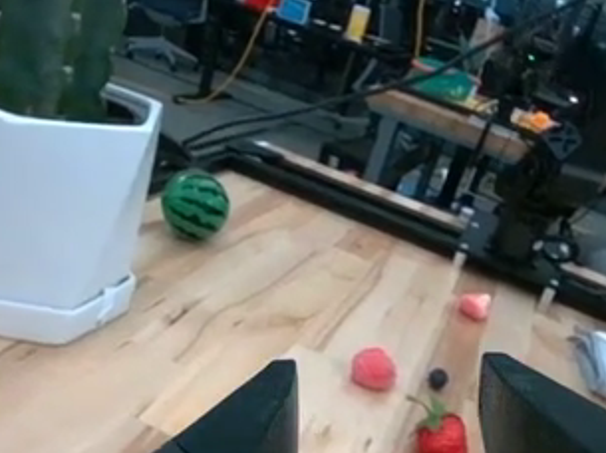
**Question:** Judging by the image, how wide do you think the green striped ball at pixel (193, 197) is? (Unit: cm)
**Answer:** ~6 cm

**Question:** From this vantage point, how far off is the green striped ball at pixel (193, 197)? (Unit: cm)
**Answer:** ~57 cm

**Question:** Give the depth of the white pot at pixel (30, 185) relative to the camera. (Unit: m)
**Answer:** ~0.34 m

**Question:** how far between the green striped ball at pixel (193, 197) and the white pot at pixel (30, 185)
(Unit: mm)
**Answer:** ~233 mm

